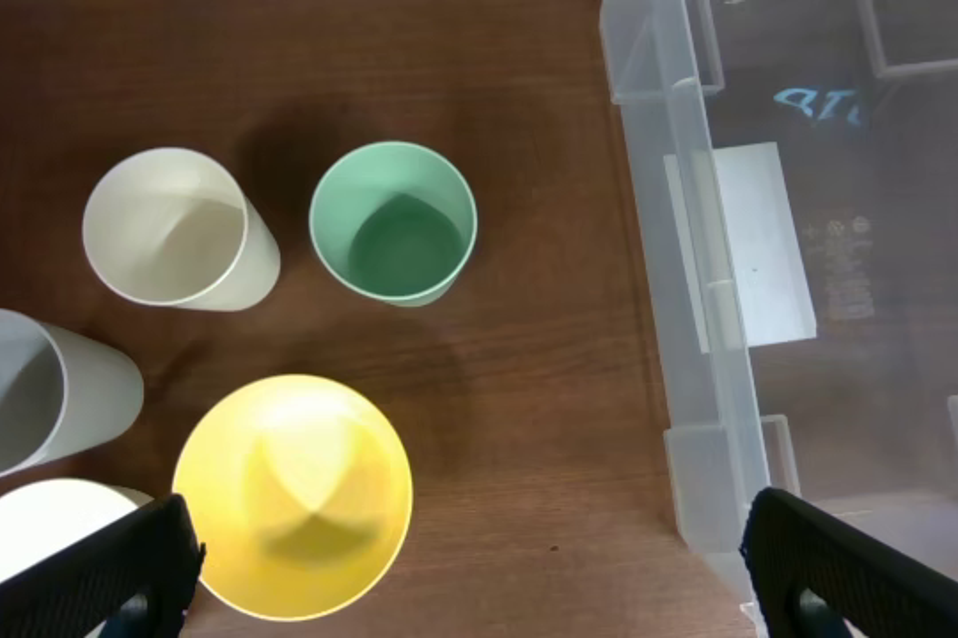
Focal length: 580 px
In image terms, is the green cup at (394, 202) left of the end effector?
Yes
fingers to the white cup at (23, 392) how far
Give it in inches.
Approx. 13.1 in
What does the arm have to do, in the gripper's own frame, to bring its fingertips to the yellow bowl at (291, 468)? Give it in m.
0.107 m to the left; 0.150 m down; 0.189 m forward
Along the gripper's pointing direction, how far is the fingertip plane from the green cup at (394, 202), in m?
Approx. 0.260 m
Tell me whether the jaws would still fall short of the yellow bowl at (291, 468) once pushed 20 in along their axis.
No
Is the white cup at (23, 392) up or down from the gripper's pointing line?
Down
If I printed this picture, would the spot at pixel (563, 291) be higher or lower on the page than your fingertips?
Higher
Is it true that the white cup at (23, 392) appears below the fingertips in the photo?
No
